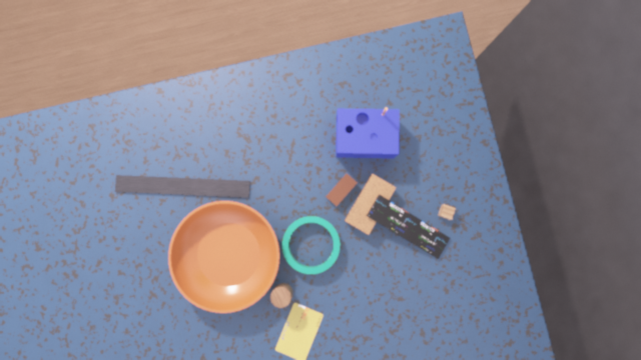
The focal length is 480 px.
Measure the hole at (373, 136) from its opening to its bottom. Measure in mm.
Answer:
Roughly 5 mm
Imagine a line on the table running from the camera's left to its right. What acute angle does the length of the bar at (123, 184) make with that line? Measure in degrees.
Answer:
Roughly 3°
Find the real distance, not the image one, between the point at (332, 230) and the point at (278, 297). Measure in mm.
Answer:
Roughly 139 mm
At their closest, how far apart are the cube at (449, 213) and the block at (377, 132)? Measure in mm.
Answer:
Roughly 114 mm
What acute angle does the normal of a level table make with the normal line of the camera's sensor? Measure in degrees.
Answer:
Roughly 5°
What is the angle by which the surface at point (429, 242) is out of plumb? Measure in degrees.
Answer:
Roughly 77°
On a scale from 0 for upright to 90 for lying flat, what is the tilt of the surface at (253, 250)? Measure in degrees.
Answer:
Roughly 90°
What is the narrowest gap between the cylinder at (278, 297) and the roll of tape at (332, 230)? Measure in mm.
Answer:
Roughly 31 mm
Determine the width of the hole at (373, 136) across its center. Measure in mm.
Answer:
Roughly 12 mm
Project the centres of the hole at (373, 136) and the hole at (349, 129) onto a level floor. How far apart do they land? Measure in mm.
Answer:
Roughly 42 mm
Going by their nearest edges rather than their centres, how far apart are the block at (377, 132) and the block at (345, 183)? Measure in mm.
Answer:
Roughly 29 mm
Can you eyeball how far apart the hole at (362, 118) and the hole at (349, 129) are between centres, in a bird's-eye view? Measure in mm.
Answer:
Roughly 28 mm
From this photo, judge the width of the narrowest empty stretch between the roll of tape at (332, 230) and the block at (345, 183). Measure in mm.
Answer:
Roughly 30 mm
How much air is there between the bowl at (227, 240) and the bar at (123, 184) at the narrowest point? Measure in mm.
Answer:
Roughly 26 mm
